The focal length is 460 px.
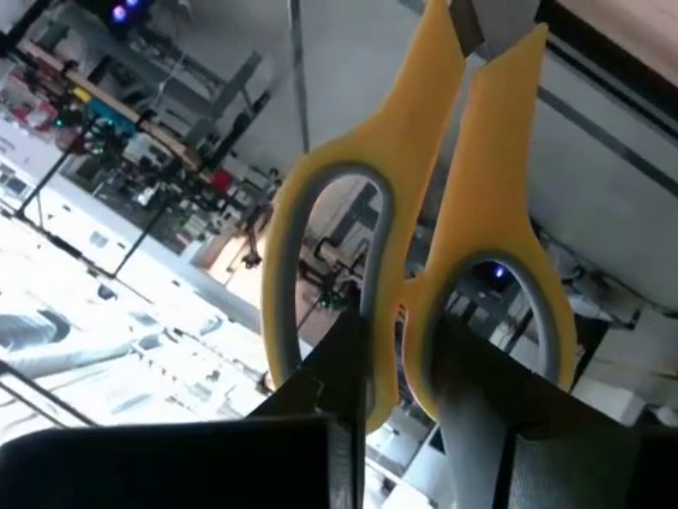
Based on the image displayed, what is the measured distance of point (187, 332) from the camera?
4299mm

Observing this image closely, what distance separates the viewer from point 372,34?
209.4 centimetres

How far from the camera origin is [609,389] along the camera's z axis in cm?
362.7

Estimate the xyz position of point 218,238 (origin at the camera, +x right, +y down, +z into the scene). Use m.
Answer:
(-1.052, -0.142, 4.118)

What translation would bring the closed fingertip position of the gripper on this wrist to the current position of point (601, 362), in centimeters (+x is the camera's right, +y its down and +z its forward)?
(207.3, 84.3, 336.7)

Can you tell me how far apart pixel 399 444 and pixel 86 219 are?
10.685ft

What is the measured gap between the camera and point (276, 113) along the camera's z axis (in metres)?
3.586

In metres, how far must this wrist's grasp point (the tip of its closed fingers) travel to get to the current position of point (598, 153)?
2.038

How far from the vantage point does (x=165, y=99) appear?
12.148ft

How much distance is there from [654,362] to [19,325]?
16.078ft

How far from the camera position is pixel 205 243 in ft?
13.537

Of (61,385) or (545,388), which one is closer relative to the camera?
(545,388)

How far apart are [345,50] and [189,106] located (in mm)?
1777

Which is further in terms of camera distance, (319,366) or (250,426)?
(319,366)

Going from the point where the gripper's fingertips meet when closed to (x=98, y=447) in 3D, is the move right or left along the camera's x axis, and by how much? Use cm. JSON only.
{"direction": "left", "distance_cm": 3.6}

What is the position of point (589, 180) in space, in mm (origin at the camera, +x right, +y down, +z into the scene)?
(1139, -337, 1991)

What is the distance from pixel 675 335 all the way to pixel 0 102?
209.41 inches

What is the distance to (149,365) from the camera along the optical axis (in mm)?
4325

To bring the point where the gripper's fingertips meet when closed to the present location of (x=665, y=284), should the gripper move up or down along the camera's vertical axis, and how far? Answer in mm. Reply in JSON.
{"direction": "down", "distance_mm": 146}

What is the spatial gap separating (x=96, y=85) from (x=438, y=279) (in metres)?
4.327

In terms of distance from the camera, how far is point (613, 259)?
2.491m

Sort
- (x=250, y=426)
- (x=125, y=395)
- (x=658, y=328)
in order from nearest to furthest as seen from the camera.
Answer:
(x=250, y=426), (x=658, y=328), (x=125, y=395)

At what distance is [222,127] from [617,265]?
3038 mm

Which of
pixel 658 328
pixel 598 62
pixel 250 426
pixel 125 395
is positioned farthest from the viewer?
pixel 125 395

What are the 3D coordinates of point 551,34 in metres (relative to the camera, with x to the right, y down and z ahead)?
(0.141, -0.146, 0.293)

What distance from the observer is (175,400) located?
4.330m
